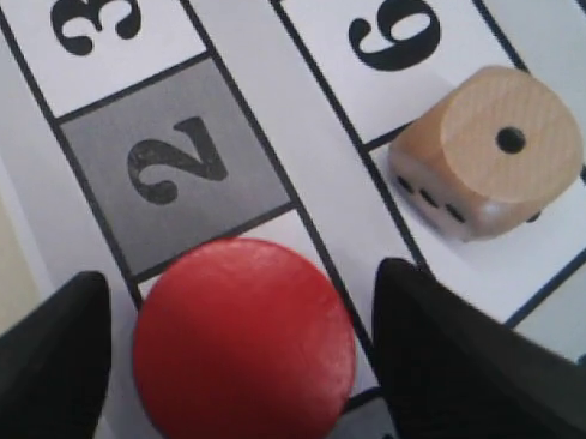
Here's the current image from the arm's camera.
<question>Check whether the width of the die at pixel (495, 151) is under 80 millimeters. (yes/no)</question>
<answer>Yes.</answer>
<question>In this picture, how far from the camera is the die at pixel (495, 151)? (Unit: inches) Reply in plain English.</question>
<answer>In this image, the depth of the die at pixel (495, 151) is roughly 4.7 inches.</answer>
